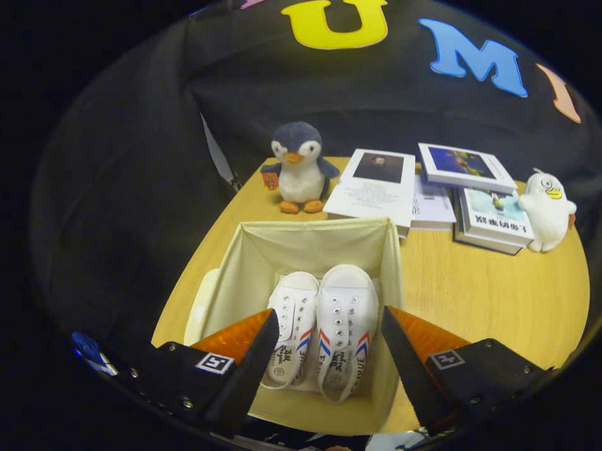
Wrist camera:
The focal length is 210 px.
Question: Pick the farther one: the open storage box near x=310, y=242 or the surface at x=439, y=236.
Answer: surface at x=439, y=236

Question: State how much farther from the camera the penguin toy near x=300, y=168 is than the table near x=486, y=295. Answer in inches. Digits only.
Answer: 7.3

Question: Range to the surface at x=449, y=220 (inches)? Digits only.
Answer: 13.6

